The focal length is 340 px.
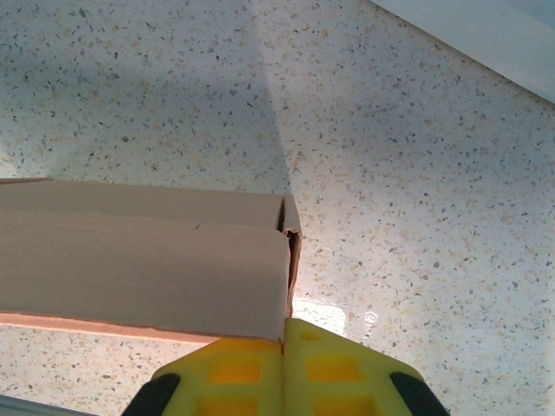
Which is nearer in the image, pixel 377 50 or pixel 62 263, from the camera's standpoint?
pixel 62 263

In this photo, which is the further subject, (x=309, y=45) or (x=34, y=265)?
(x=309, y=45)

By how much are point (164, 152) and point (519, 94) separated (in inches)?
8.23

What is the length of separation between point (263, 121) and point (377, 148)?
0.226 ft

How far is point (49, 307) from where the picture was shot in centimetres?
7.6

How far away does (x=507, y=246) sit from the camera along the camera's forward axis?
0.671 ft

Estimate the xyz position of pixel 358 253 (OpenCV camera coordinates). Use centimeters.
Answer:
(4.9, 2.6, 20.8)

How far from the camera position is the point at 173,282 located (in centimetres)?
8.5

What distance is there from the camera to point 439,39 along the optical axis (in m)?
0.19

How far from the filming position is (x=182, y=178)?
205 mm

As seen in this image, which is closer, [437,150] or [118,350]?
[437,150]

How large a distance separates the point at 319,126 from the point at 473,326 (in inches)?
6.21

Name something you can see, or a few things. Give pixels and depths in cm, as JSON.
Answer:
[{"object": "paper box", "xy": [139, 278], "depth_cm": 8.5}]

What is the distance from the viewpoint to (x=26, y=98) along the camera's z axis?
7.96 inches

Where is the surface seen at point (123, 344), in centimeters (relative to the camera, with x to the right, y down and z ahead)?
(-10.3, 8.8, 22.3)

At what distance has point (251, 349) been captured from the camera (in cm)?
7.3

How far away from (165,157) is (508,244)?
0.21 meters

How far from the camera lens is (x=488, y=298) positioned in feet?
0.69
